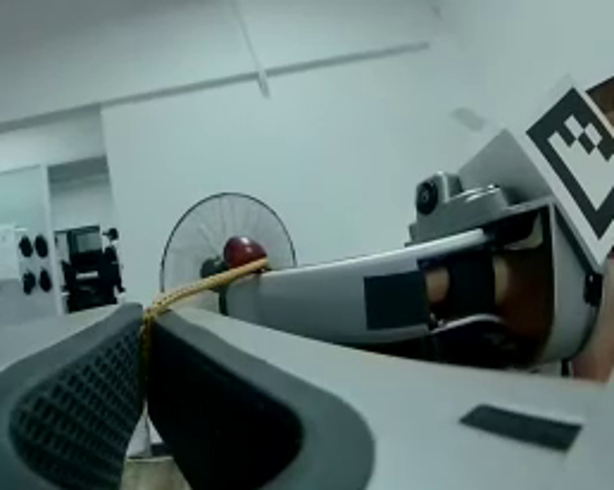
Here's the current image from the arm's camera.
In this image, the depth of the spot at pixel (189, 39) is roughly six feet.
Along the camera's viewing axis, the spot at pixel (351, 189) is eight feet out.
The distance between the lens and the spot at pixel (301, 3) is seven feet.
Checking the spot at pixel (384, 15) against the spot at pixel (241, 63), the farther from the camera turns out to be the spot at pixel (384, 15).
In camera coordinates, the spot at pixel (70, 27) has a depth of six feet.
